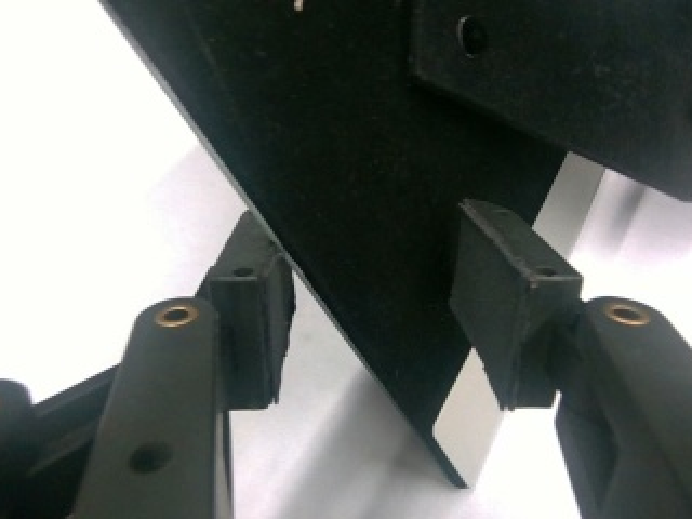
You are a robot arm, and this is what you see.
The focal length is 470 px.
Which is closer: point <223, 210>, point <338, 351>? Reply in plain English.
Answer:
That would be point <338, 351>.
What's the straight distance from point <241, 362> over to point <442, 59>? Report lengths in centimeters. Round it. Reply in plain English.
Answer:
It's about 7 cm.
how far apart point <223, 210> and point <200, 76>
Report lengths in centimeters. Round it. Reply in plain English.
Answer:
That's roughly 11 cm.
Point <70, 163> and point <344, 485>: which of them is farther from the lens? Reply in plain English.
Answer:
Point <70, 163> lies farther out.
